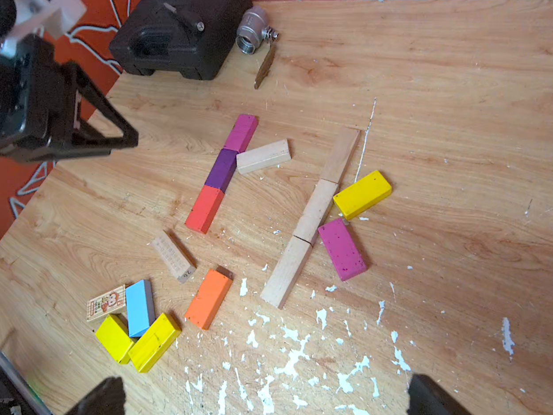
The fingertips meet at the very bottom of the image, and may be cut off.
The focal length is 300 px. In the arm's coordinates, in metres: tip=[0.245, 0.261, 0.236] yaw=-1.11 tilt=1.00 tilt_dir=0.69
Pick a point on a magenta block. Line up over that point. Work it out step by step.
Magenta block: pixel (348, 261)
Spot straight below the gripper: (346, 396)
Offset right in the image ~ 0.018 m
Offset up in the image ~ 0.116 m
Image right, in the arm's axes = (cos(yaw), sin(yaw)) = (cos(-1.11), sin(-1.11)) = (0.445, -0.896)
Image up, in the arm's axes = (-sin(yaw), cos(yaw)) = (0.896, 0.445)
Move = offset right * image right + offset up * image up = 0.018 * (0.445, -0.896) + 0.116 * (0.896, 0.445) = (0.112, 0.035) m
New position = tip + move = (0.245, 0.261) + (0.112, 0.035) = (0.357, 0.296) m
Length of the move = sqrt(0.112**2 + 0.035**2) = 0.117 m
Lined up before the move (within 0.02 m)? 0.117 >= 0.02, so no
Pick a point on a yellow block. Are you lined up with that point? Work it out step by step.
Yellow block: pixel (369, 191)
Spot straight below the gripper: (346, 396)
Offset right in the image ~ 0.050 m
Offset up in the image ~ 0.192 m
Image right, in the arm's axes = (cos(yaw), sin(yaw)) = (cos(-1.11), sin(-1.11)) = (0.445, -0.896)
Image up, in the arm's axes = (-sin(yaw), cos(yaw)) = (0.896, 0.445)
Move = offset right * image right + offset up * image up = 0.050 * (0.445, -0.896) + 0.192 * (0.896, 0.445) = (0.194, 0.041) m
New position = tip + move = (0.245, 0.261) + (0.194, 0.041) = (0.439, 0.302) m
Length of the move = sqrt(0.194**2 + 0.041**2) = 0.198 m
Lined up (within 0.02 m)? 0.198 >= 0.02, so no
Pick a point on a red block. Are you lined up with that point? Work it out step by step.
Red block: pixel (209, 199)
Spot straight below the gripper: (346, 396)
Offset right in the image ~ -0.156 m
Offset up in the image ~ 0.221 m
Image right, in the arm's axes = (cos(yaw), sin(yaw)) = (cos(-1.11), sin(-1.11)) = (0.445, -0.896)
Image up, in the arm's axes = (-sin(yaw), cos(yaw)) = (0.896, 0.445)
Move = offset right * image right + offset up * image up = -0.156 * (0.445, -0.896) + 0.221 * (0.896, 0.445) = (0.129, 0.238) m
New position = tip + move = (0.245, 0.261) + (0.129, 0.238) = (0.374, 0.499) m
Length of the move = sqrt(0.129**2 + 0.238**2) = 0.271 m
Lined up (within 0.02 m)? 0.271 >= 0.02, so no
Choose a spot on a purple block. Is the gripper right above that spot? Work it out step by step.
Purple block: pixel (221, 172)
Spot straight below the gripper: (346, 396)
Offset right in the image ~ -0.141 m
Offset up in the image ~ 0.259 m
Image right, in the arm's axes = (cos(yaw), sin(yaw)) = (cos(-1.11), sin(-1.11)) = (0.445, -0.896)
Image up, in the arm's axes = (-sin(yaw), cos(yaw)) = (0.896, 0.445)
Move = offset right * image right + offset up * image up = -0.141 * (0.445, -0.896) + 0.259 * (0.896, 0.445) = (0.169, 0.242) m
New position = tip + move = (0.245, 0.261) + (0.169, 0.242) = (0.414, 0.503) m
Length of the move = sqrt(0.169**2 + 0.242**2) = 0.295 m
Lined up (within 0.02 m)? 0.295 >= 0.02, so no
